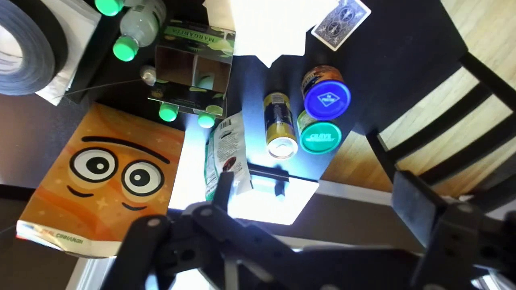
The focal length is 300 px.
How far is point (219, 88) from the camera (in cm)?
48.1
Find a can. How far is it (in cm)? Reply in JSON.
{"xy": [327, 95], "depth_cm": 55.3}
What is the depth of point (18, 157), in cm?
70.9
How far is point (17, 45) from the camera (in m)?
0.44
